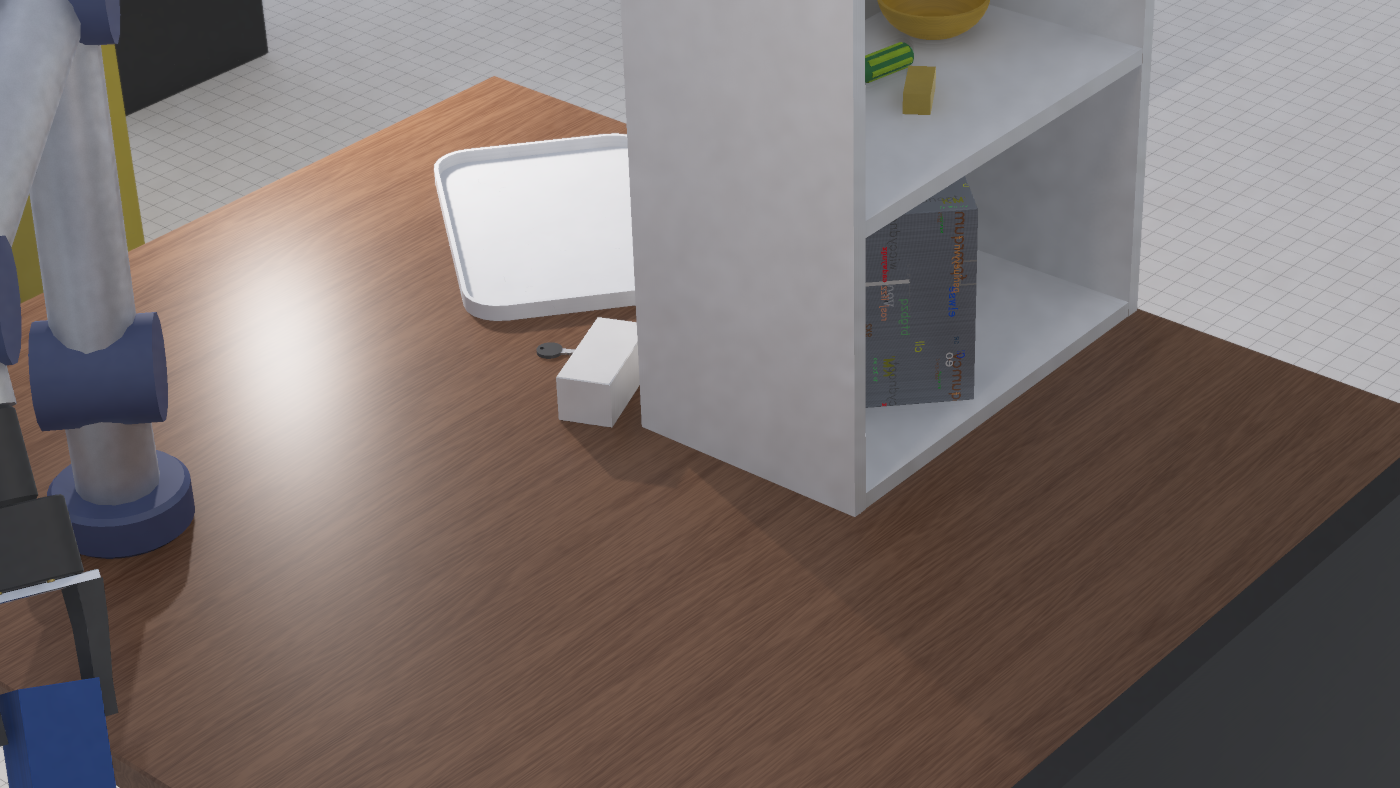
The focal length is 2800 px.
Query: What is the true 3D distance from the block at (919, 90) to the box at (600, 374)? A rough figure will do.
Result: About 1 ft
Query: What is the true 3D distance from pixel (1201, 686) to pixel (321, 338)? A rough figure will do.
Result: About 3 ft
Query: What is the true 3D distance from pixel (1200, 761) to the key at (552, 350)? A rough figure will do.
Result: About 3 ft
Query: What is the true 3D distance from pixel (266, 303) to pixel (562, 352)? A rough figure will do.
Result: About 1 ft
